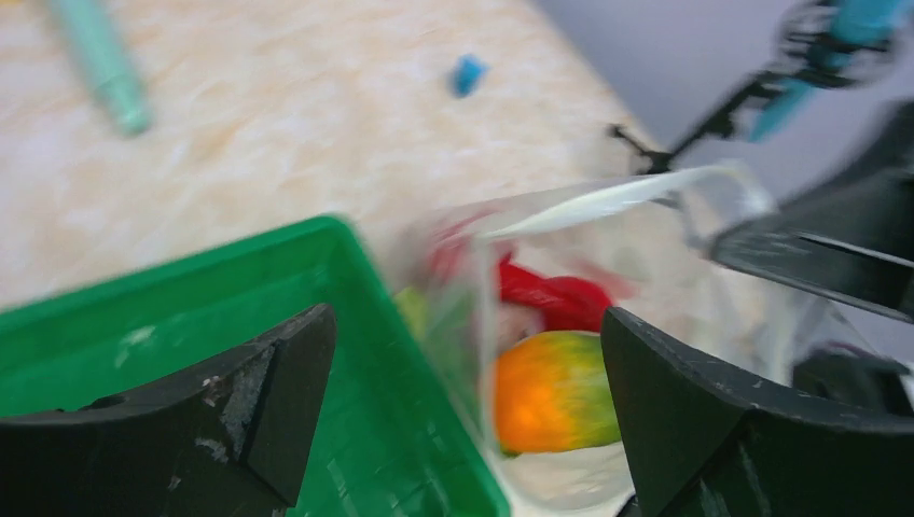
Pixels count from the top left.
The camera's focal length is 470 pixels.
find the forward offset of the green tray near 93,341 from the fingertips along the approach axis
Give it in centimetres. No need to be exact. 6cm.
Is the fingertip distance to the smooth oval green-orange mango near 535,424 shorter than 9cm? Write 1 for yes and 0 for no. 0
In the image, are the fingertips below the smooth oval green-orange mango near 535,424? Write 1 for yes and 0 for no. 0.
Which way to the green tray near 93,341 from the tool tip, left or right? The green tray near 93,341? left.
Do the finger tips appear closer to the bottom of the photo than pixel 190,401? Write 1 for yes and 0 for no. 0.
